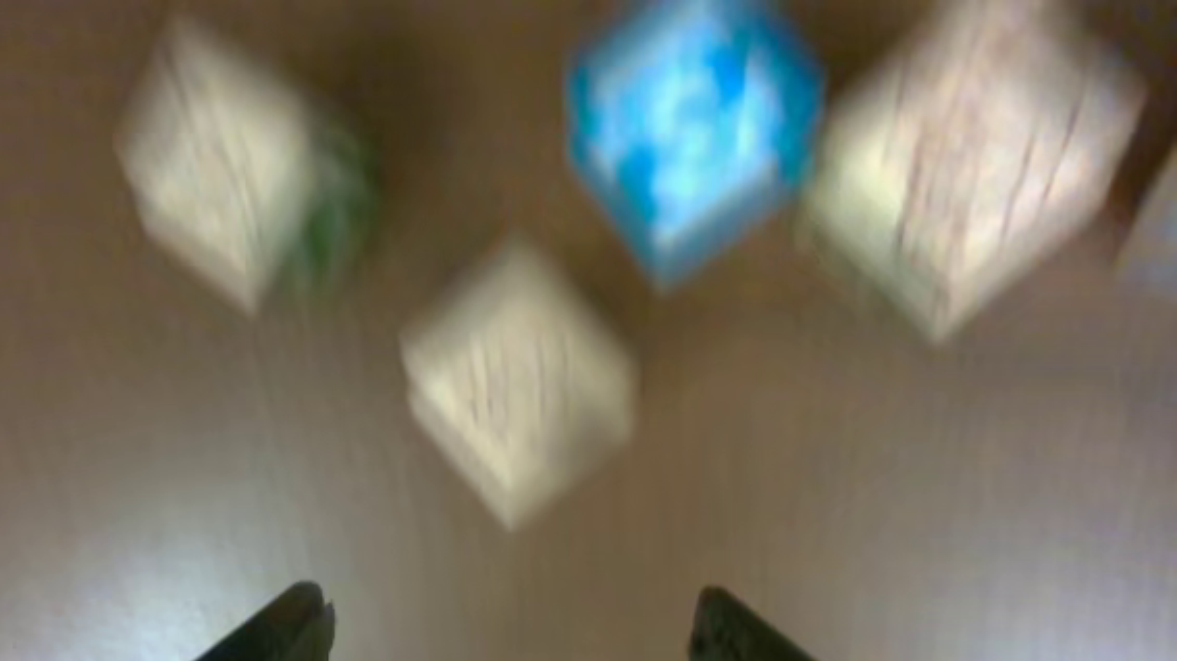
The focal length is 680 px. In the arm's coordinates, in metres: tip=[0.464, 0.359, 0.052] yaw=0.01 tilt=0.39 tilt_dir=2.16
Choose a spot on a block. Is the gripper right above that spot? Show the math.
Block: pixel (518, 364)
Going straight down, the gripper lands at: (563, 504)
Offset right in the picture ≈ -0.004 m
Offset up in the picture ≈ 0.034 m
Picture right, in the arm's axes = (cos(yaw), sin(yaw)) = (cos(0.01), sin(0.01)) = (1.000, 0.010)
Picture up, in the arm's axes = (-sin(yaw), cos(yaw)) = (-0.010, 1.000)
Move = offset right × picture right + offset up × picture up = -0.004 × (1.000, 0.010) + 0.034 × (-0.010, 1.000) = (-0.004, 0.034) m
Target = tip + move = (0.464, 0.359) + (-0.004, 0.034) = (0.460, 0.393) m
Distance to move = √((-0.004)² + 0.034²) = 0.034 m
Lined up (within 0.02 m)? 0.034 ≥ 0.02, so no
